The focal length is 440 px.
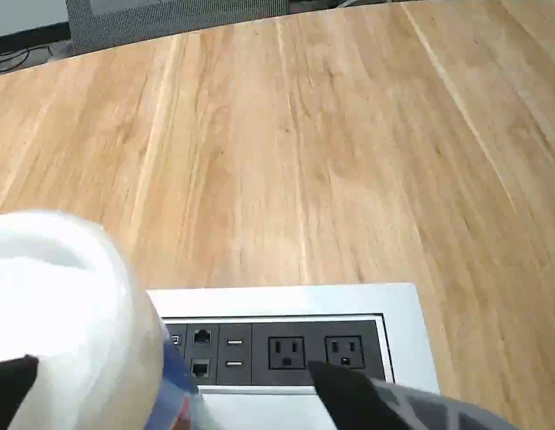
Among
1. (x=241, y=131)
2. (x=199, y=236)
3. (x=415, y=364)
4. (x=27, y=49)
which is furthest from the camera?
(x=27, y=49)

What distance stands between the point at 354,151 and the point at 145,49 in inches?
15.61

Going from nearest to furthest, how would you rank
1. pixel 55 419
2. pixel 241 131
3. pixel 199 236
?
pixel 55 419 < pixel 199 236 < pixel 241 131

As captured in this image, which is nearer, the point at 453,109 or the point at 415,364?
the point at 415,364

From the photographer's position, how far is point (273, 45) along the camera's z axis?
0.646m

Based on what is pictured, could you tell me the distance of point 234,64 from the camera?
61.7 cm

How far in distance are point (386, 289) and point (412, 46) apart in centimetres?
39.1

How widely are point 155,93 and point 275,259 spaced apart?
328 millimetres

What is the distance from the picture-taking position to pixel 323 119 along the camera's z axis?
1.709 feet

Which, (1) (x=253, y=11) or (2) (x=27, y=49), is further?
(2) (x=27, y=49)

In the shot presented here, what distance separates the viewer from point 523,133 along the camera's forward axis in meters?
0.492

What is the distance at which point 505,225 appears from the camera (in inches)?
16.08

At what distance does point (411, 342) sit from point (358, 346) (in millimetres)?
39

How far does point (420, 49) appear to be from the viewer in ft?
2.013

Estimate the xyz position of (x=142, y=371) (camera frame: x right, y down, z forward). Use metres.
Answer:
(-0.039, 0.047, 0.122)

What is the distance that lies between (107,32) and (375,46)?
1.829 feet

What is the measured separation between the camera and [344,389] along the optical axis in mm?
97

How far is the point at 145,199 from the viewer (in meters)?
0.449

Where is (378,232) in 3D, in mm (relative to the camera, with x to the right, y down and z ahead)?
(91, 14, 409)

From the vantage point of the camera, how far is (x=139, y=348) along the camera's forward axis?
0.400 ft

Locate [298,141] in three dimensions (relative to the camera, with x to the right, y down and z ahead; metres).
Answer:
(0.025, -0.082, 0.497)

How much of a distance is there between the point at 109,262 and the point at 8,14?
2745mm

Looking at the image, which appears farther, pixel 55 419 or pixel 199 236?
pixel 199 236
